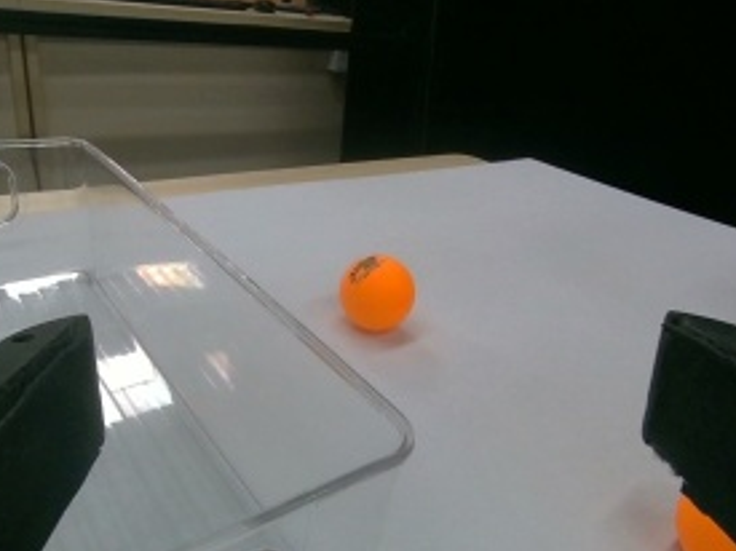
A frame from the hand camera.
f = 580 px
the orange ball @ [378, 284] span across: 3.7 cm
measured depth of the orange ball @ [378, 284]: 29.3 cm
